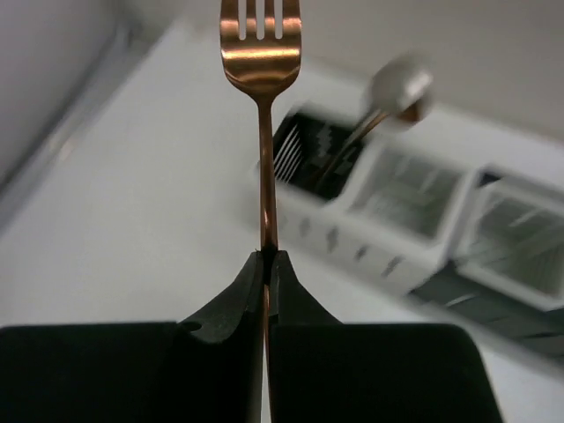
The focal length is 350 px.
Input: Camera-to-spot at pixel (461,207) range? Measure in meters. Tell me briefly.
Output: The spot at pixel (461,207) sits 0.275 m from the camera.
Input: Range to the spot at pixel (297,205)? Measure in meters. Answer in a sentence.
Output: The spot at pixel (297,205) appears at a camera distance of 0.340 m.
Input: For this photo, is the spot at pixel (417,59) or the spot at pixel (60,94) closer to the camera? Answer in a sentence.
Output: Of the spot at pixel (60,94) and the spot at pixel (417,59), the one nearer the lens is the spot at pixel (417,59).
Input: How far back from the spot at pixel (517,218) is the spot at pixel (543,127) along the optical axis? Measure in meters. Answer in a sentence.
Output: The extra depth of the spot at pixel (543,127) over the spot at pixel (517,218) is 0.101 m.
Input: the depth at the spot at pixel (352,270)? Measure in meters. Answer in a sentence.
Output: The spot at pixel (352,270) appears at a camera distance of 0.396 m.
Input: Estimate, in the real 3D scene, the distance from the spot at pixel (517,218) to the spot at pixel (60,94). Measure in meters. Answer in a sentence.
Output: The segment joining the spot at pixel (517,218) and the spot at pixel (60,94) has a length of 0.749 m.
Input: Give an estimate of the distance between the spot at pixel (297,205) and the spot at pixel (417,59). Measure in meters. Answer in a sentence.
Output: Measured point to point, the spot at pixel (297,205) and the spot at pixel (417,59) are 0.268 m apart.
